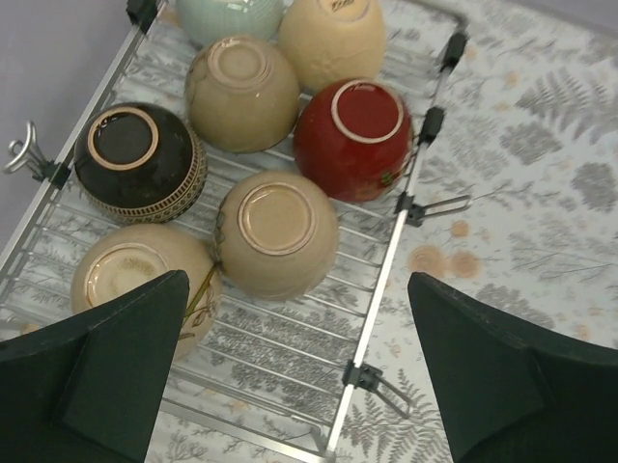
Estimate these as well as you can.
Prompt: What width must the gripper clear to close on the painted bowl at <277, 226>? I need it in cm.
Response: 9.9 cm

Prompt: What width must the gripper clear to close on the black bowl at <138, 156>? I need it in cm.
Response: 10.1 cm

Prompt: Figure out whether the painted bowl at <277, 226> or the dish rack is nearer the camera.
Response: the painted bowl

